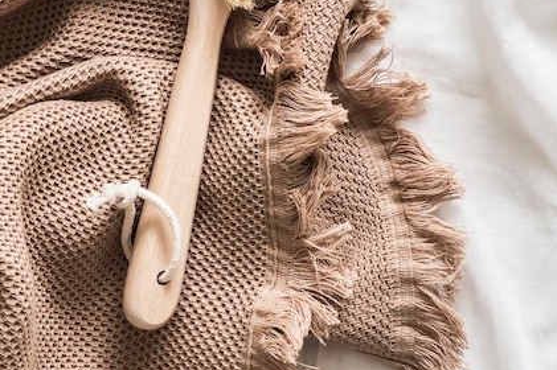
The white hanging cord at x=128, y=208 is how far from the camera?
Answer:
About 60.7 cm
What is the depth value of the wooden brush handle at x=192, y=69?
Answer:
About 61.8 cm
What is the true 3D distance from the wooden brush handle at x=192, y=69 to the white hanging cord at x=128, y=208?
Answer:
About 6.3 cm
